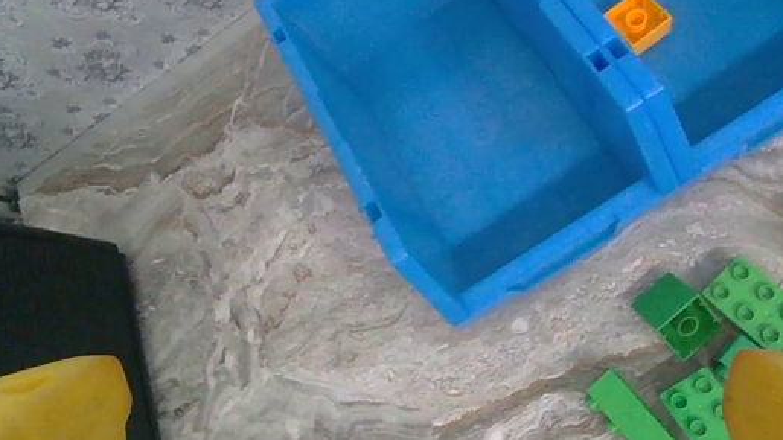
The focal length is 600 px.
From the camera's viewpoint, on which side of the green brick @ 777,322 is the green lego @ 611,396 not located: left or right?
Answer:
Right
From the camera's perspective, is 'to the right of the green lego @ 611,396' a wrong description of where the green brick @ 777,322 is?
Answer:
No
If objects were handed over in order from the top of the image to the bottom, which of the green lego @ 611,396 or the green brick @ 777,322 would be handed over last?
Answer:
The green lego
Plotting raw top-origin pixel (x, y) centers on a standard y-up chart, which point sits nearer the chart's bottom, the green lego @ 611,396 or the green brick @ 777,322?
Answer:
The green brick
